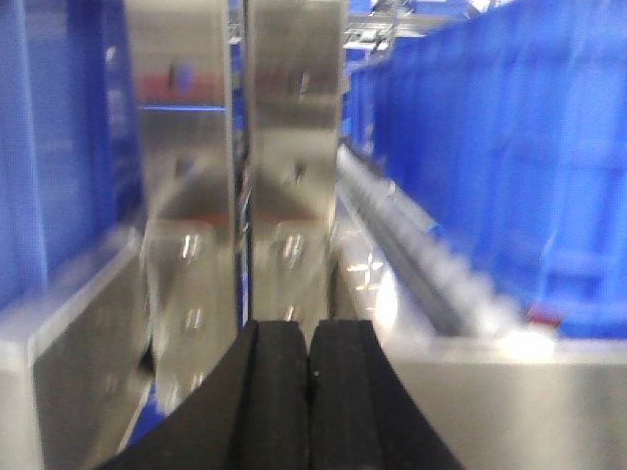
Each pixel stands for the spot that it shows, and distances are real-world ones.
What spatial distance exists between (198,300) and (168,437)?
22.9 cm

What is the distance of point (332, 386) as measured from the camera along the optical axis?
0.281 feet

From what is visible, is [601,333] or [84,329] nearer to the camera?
[84,329]

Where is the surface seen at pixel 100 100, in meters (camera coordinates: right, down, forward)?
(-0.126, -0.079, 0.288)

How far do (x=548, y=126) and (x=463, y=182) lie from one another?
68mm

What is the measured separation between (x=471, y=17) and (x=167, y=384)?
30.4cm

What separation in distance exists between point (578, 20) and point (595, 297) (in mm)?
147

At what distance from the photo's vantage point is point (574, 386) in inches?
8.62

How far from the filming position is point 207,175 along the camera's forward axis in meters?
0.260

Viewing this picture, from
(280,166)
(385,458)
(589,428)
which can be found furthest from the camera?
(280,166)

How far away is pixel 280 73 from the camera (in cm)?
24.7

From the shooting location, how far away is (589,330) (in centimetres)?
29.2

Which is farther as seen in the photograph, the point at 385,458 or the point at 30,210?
the point at 30,210

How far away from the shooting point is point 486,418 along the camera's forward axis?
21.3 centimetres

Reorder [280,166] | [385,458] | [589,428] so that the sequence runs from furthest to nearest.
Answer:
1. [280,166]
2. [589,428]
3. [385,458]

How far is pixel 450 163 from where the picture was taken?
34.5 centimetres

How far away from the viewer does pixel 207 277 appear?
0.949 feet

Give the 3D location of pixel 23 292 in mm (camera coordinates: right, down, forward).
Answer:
(-130, 26, 222)

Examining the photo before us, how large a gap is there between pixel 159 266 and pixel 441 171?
20.9cm

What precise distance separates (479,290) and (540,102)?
0.102 meters

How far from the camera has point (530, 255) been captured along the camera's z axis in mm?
261

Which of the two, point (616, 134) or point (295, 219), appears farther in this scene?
point (295, 219)

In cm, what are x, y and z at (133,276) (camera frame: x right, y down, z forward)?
(-10.0, 2.3, 27.4)
